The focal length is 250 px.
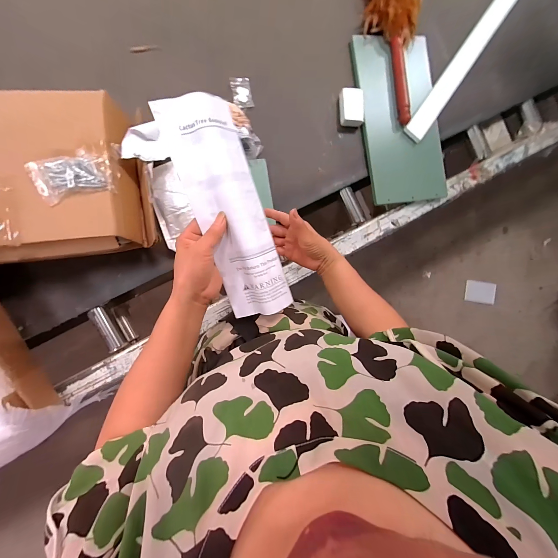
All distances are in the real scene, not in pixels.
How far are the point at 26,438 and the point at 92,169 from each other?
42.3 cm

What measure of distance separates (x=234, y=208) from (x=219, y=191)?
0.03 m

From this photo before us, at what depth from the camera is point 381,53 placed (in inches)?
22.84

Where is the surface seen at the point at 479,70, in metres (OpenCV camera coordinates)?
(0.519, -0.540, 0.638)

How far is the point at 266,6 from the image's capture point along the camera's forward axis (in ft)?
1.77

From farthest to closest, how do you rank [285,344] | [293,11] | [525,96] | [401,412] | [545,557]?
1. [525,96]
2. [293,11]
3. [285,344]
4. [401,412]
5. [545,557]

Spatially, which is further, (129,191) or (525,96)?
(525,96)

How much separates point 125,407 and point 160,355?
7.5 cm

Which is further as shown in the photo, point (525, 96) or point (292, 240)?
point (525, 96)

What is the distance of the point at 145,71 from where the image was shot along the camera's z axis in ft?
1.76

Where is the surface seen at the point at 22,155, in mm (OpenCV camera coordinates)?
(-405, -196, 390)

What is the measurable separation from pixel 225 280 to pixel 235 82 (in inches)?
17.79

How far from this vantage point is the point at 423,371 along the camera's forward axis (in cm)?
22.1

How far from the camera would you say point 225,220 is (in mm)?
319

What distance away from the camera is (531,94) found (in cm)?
64.9

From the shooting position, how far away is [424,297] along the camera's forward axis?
4.846 feet

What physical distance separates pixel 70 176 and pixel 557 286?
6.876 feet

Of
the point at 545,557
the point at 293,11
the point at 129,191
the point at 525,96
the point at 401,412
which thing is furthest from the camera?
the point at 525,96

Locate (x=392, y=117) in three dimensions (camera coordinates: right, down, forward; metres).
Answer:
(0.266, -0.379, 0.578)

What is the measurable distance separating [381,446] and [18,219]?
544mm

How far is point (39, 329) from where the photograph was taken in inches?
18.25

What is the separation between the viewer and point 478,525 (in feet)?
0.47

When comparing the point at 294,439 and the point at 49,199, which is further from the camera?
the point at 49,199
